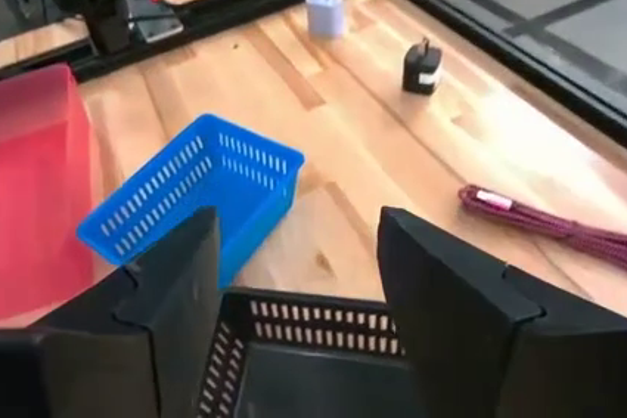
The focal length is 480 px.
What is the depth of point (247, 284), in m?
0.372
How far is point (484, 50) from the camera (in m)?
0.523
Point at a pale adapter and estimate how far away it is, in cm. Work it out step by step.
Location: (325, 12)
Endpoints: (307, 13), (344, 13)
Size in pixels = 344 − 307 = 37 px
True size ≈ 4.4 cm
Depth = focal length × true size ÷ size in pixels = 480 × 4.4 ÷ 37 = 57.1 cm
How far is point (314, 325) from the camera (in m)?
0.301
